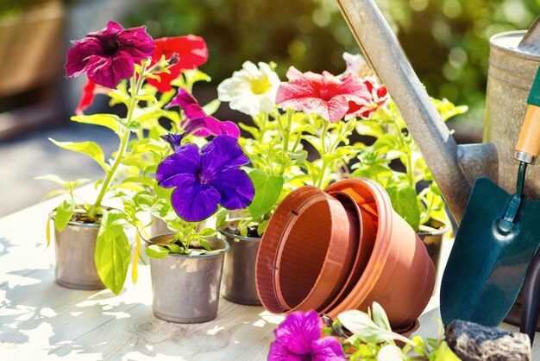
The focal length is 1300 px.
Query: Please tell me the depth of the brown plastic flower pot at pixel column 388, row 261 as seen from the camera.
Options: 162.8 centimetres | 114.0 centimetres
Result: 114.0 centimetres
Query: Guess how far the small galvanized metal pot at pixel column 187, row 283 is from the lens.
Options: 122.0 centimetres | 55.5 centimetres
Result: 122.0 centimetres
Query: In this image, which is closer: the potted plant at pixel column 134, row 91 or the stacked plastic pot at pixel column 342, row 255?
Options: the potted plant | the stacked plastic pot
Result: the stacked plastic pot
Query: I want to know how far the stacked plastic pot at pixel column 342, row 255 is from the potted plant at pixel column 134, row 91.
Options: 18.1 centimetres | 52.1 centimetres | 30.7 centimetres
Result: 30.7 centimetres
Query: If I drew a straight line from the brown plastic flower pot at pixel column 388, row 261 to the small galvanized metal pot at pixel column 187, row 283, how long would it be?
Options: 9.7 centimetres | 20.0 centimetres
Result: 20.0 centimetres
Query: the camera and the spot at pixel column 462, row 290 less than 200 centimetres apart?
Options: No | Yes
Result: Yes
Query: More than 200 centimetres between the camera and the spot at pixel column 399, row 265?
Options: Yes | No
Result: No
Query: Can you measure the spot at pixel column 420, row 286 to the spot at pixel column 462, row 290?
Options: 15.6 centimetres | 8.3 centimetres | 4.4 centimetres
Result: 8.3 centimetres
